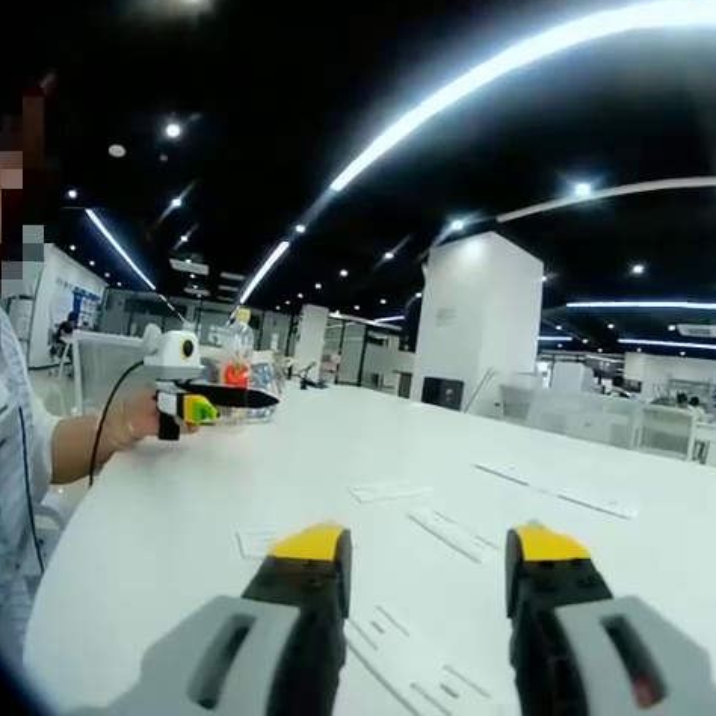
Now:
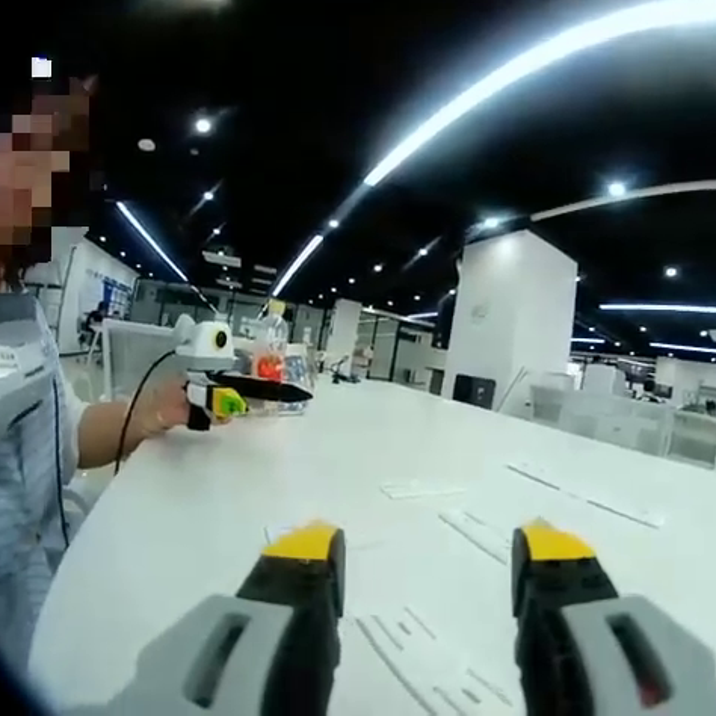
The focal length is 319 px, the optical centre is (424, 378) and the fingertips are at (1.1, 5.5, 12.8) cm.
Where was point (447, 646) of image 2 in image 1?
[422, 643]
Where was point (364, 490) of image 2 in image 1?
[334, 493]
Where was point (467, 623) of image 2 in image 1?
[441, 619]
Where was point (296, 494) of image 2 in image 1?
[268, 500]
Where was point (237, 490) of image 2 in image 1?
[209, 498]
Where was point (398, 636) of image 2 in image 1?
[371, 635]
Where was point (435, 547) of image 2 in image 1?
[406, 547]
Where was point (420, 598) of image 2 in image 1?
[393, 597]
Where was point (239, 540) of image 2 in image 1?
[213, 548]
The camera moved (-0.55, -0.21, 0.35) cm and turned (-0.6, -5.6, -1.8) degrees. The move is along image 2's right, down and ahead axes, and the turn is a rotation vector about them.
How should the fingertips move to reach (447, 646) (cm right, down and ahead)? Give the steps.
Same point in image 1: (422, 643)
Lens distortion: too large to triangulate
Depth ≈ 13.6 cm
Right of the camera ≈ 1.3 cm
Down from the camera ≈ 15.5 cm
From the fingertips = (right, down, depth) − fingertips = (1.3, 15.5, 13.6) − (1.1, 5.5, 12.8) = (0.2, 10.0, 0.8) cm
Is that point where the fingertips would close? no
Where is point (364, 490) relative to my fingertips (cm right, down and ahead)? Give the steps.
Same point in image 1: (334, 493)
Lens distortion: small
Corrected for the turn = (334, 493) rotated by (0.6, 5.6, 1.8) degrees = (364, 484)
Parallax in y = 484 − 490 = -6 px, too small to triangulate
Depth ≈ 35.6 cm
Right of the camera ≈ -7.1 cm
Down from the camera ≈ 13.2 cm
From the fingertips = (right, down, depth) − fingertips = (-7.1, 13.2, 35.6) − (1.1, 5.5, 12.8) = (-8.2, 7.7, 22.8) cm
Is that point where the fingertips would close? no
